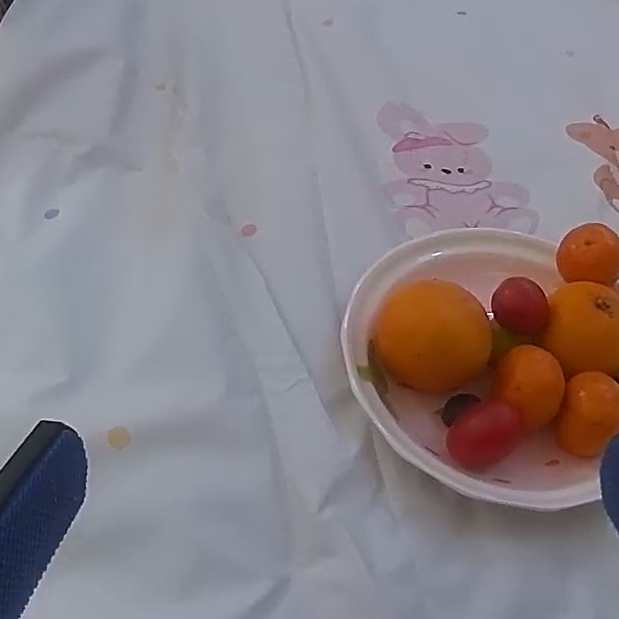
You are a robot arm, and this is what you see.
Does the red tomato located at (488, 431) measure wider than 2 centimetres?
yes
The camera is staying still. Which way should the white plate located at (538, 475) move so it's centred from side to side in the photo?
left
